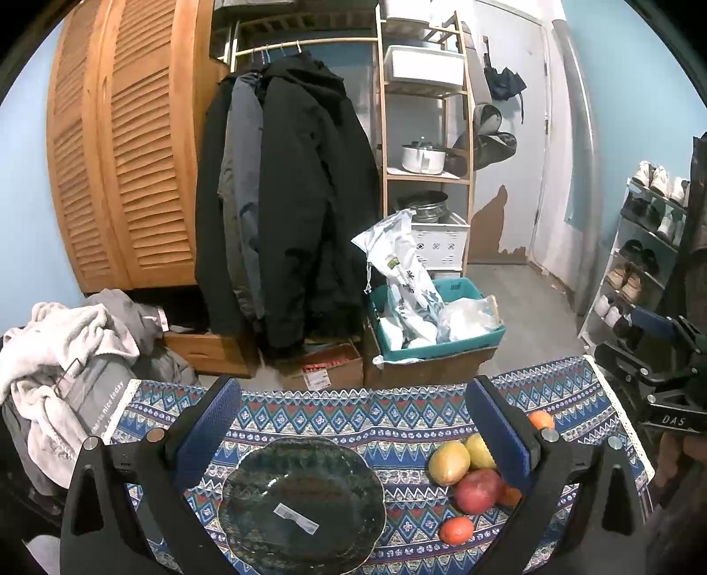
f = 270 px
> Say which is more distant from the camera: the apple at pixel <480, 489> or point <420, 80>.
Point <420, 80>
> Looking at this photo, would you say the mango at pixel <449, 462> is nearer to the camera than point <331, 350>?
Yes
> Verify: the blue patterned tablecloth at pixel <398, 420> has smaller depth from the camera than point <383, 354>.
Yes
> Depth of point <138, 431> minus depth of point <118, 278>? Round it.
About -33 cm
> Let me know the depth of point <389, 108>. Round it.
About 87 cm
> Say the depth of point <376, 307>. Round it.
About 78 cm
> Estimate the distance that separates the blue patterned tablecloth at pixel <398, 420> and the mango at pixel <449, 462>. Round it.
About 13 cm
